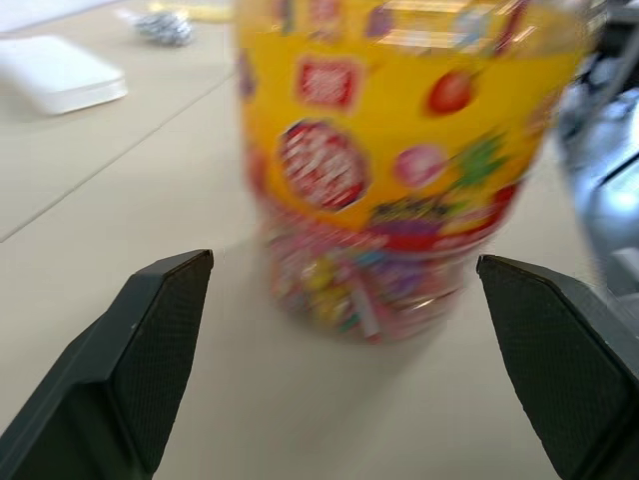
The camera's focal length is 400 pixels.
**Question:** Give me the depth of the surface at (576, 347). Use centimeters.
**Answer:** About 6.6 centimeters.

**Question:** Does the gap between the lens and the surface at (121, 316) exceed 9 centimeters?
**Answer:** Nope.

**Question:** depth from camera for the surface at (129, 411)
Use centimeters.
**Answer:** About 6.0 centimeters.

